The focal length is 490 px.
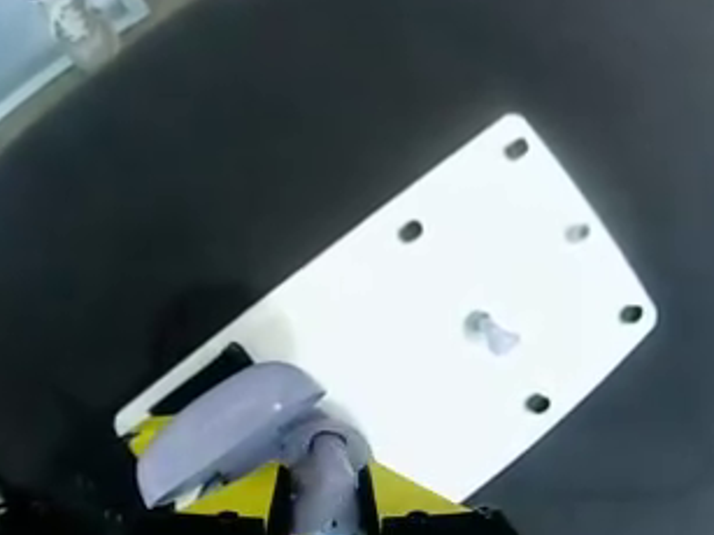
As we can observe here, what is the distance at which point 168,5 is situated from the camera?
3.409 feet

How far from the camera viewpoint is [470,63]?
275 millimetres

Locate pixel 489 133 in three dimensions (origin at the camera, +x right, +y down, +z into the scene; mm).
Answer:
(76, -77, 269)

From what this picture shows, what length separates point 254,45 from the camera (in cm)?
27.3

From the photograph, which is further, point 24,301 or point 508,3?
point 508,3

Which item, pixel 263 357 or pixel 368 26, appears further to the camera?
pixel 368 26

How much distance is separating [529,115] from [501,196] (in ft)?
0.19

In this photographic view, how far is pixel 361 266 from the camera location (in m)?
0.26

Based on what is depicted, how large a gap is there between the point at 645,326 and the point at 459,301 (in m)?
0.12

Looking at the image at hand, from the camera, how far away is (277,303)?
253mm

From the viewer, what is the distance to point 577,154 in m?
0.27

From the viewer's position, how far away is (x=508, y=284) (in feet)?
0.84

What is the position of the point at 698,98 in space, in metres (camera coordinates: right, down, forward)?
(0.246, -0.125, 0.278)

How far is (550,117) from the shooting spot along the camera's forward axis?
0.896 ft

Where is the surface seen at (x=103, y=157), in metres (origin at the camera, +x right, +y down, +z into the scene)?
(-0.151, -0.068, 0.263)

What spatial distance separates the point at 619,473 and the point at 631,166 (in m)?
0.19

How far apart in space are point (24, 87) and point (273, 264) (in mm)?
1189

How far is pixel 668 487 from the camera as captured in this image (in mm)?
253

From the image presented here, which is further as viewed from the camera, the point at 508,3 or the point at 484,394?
the point at 508,3

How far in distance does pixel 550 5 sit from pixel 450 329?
0.23 metres

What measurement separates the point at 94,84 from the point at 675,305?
394mm
